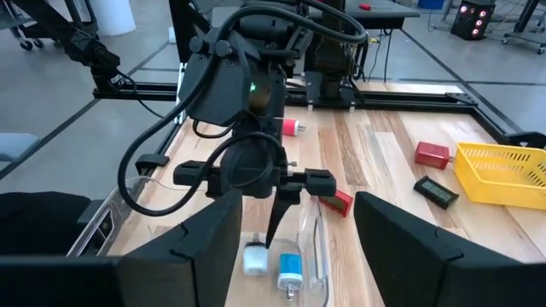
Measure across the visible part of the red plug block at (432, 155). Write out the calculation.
Physical size ≈ 4.3 cm
Edge pixels: (430, 165), (435, 145)
Size in pixels = sqrt((435 - 430)^2 + (165 - 145)^2) = 21 px
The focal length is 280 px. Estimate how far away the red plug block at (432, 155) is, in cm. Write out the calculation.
Distance from the camera = focal length * physical size / size in pixels = 280 * 4.3 / 21 = 57.3 cm
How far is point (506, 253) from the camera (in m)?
0.398
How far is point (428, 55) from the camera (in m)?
3.739
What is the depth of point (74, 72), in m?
3.094
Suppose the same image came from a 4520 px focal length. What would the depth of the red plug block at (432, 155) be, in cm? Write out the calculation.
Distance from the camera = focal length * physical size / size in pixels = 4520 * 4.3 / 21 = 925.5 cm
